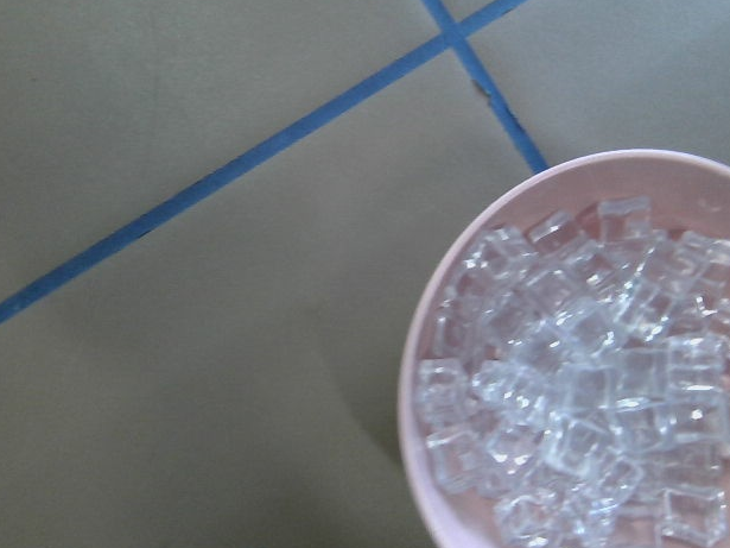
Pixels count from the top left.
which is nearer, pixel 419,168 or pixel 500,405
Answer in a sentence. -> Pixel 500,405 is nearer.
how far pixel 10,93 from pixel 500,405
Tell me briefly. -> About 313 mm.
Estimate how far from the lens pixel 666,200 is. Answer in a sentence. -> That's 258 mm.
Is pixel 308,502 at less than 140 mm from the camera? Answer yes or no. -> no
Determine whether pixel 539,511 is positioned farther from the camera than pixel 668,35. Answer yes or no. -> no
So how far away from us is pixel 10,93 in this picture? Tell me briefly. -> Somewhere near 308 mm.
